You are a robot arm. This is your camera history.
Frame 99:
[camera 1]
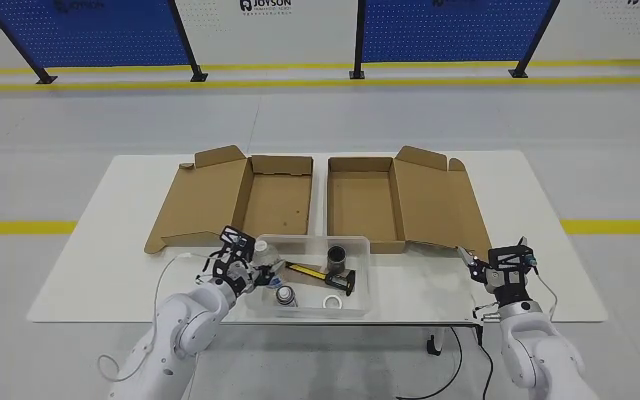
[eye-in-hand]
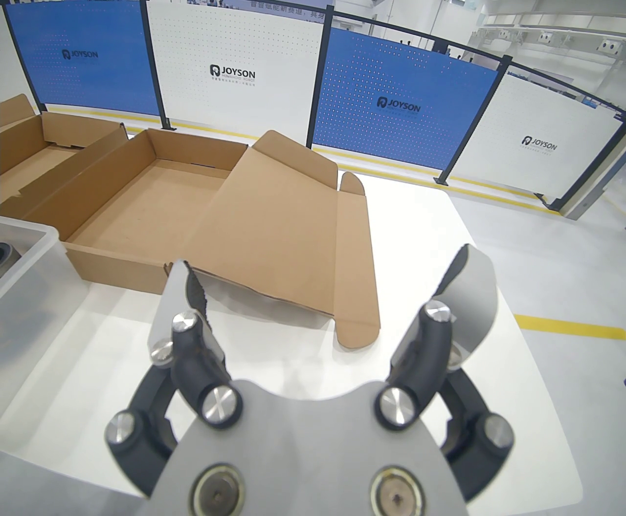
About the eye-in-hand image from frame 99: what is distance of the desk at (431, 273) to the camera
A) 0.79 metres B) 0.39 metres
B
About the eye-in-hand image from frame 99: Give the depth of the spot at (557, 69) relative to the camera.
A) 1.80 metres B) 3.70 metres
A
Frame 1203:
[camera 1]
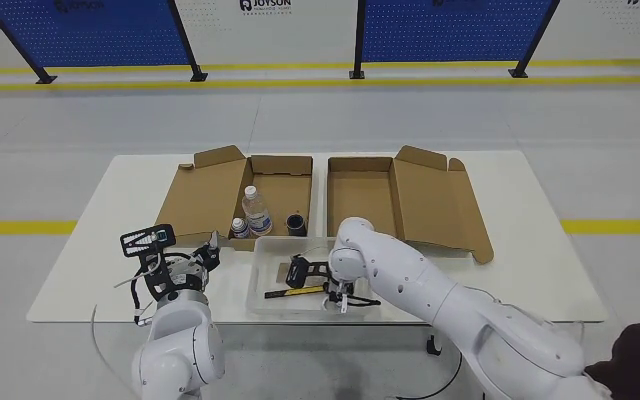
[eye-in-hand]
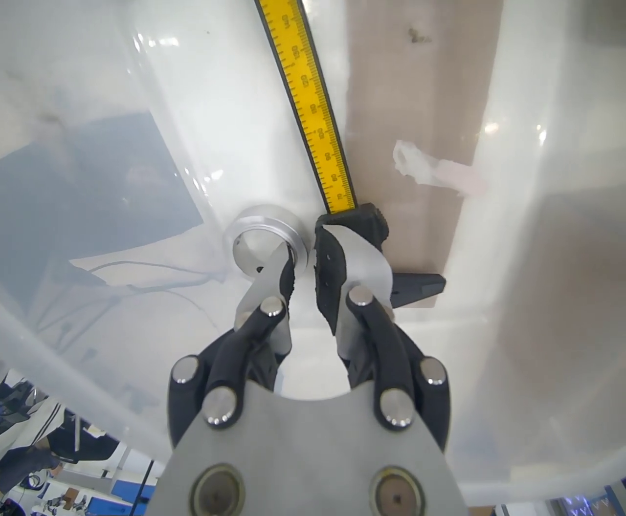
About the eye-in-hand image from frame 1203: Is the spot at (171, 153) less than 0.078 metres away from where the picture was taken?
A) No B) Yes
A
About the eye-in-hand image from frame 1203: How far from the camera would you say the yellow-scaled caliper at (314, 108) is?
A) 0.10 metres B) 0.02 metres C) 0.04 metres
A
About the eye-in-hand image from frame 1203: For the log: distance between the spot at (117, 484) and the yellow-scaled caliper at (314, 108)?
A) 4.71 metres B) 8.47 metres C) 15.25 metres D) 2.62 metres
A
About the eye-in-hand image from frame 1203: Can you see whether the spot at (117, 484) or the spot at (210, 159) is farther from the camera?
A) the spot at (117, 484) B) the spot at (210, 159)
A
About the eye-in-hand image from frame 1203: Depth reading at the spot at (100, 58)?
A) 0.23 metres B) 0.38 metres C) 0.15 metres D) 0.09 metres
D
